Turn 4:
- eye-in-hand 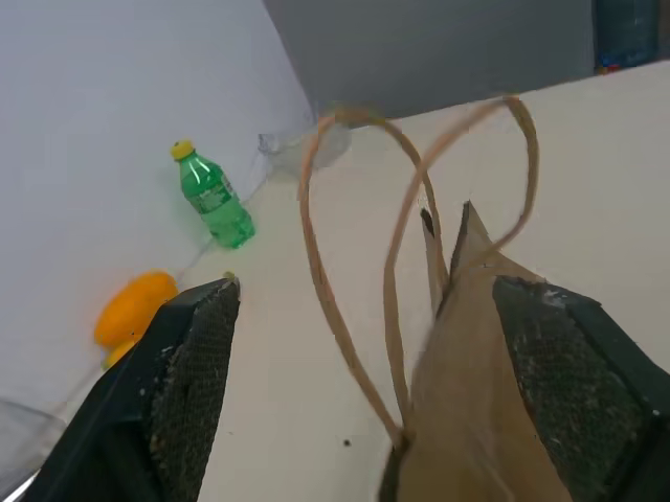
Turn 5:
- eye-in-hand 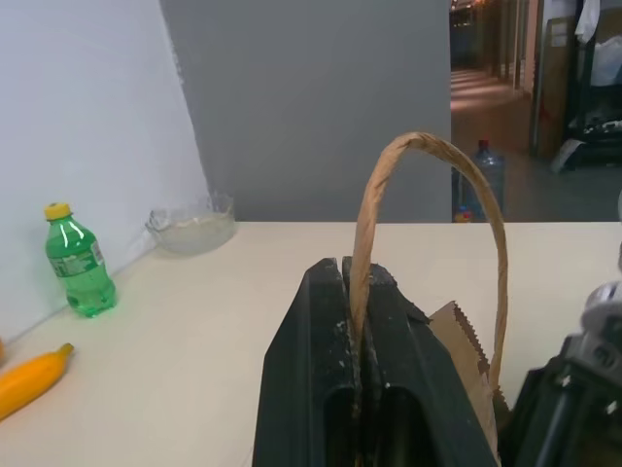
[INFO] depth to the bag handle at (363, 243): 7 centimeters
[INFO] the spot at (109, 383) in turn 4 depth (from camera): 6 centimeters
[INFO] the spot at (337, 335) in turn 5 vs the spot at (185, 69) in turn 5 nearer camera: the spot at (337, 335) in turn 5
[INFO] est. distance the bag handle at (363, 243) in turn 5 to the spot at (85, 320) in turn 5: 58 centimeters
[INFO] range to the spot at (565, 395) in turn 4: 7 centimeters
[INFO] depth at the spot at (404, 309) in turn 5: 7 centimeters
